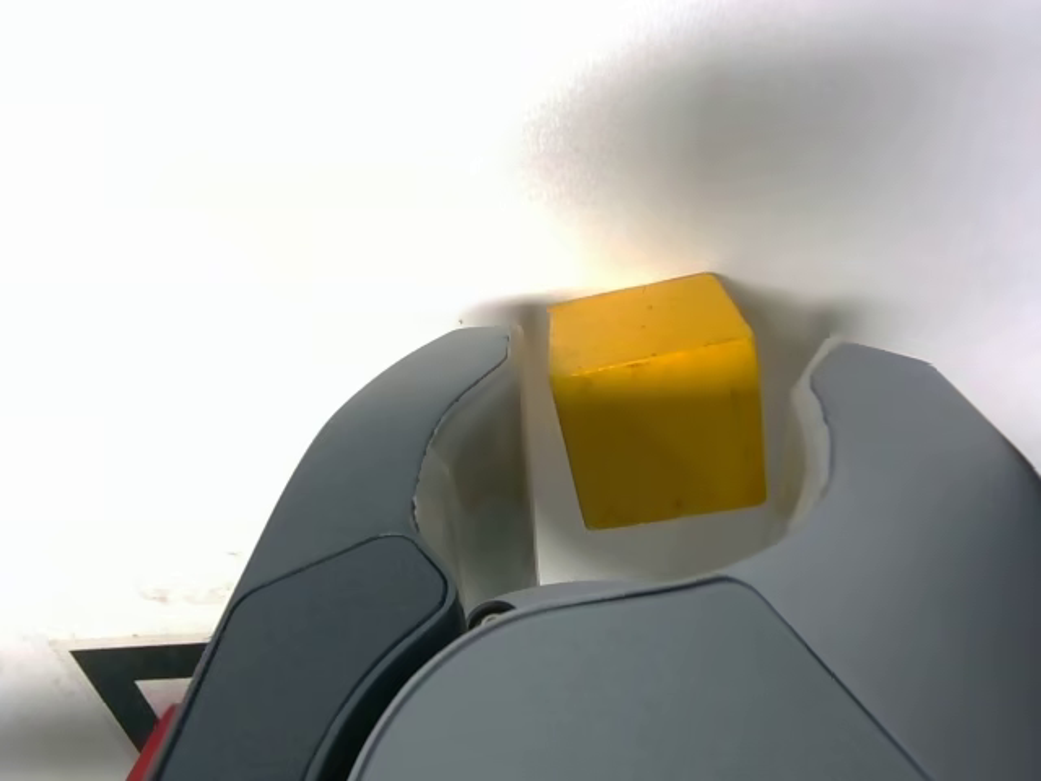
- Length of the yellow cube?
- roughly 5.4 centimetres
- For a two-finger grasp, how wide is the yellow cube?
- roughly 3.8 centimetres
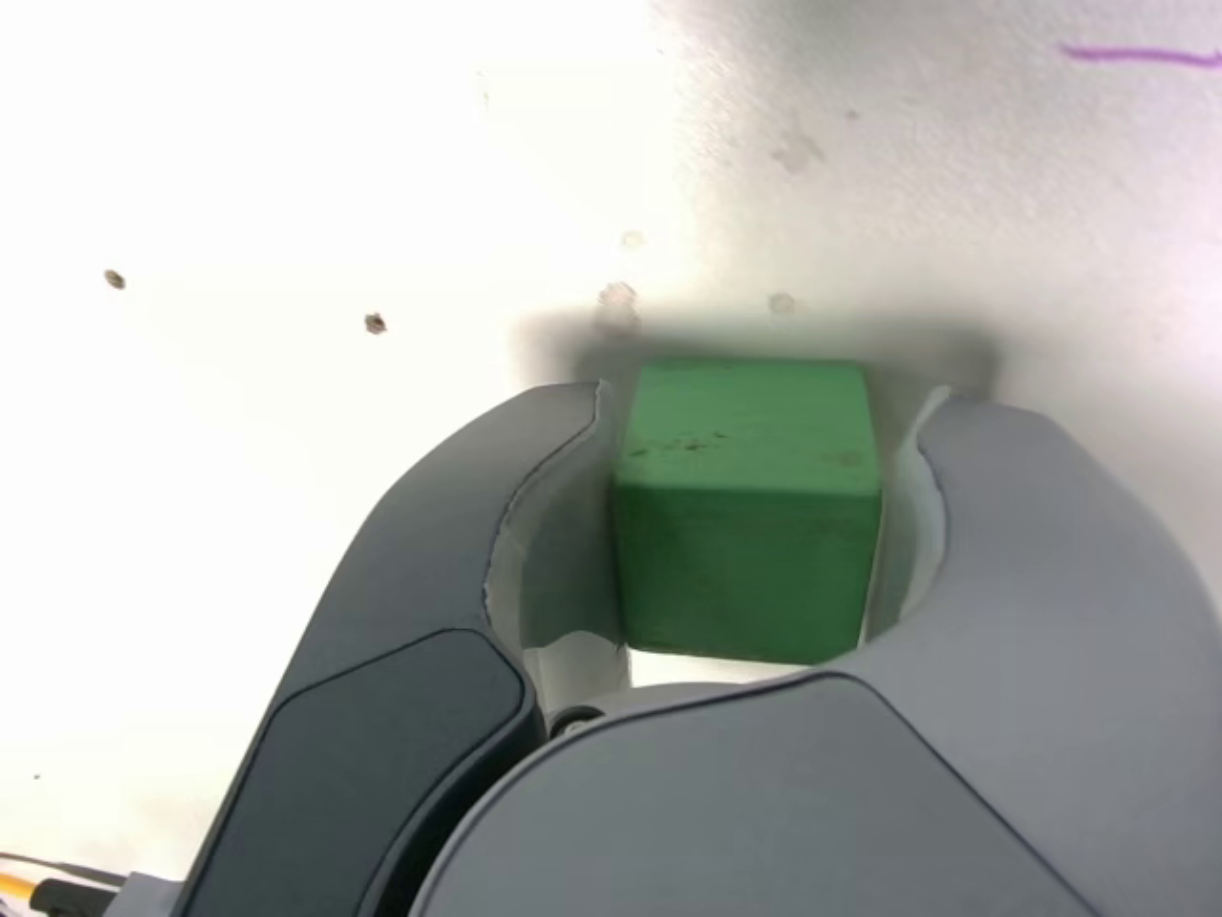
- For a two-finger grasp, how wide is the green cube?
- roughly 3.9 centimetres
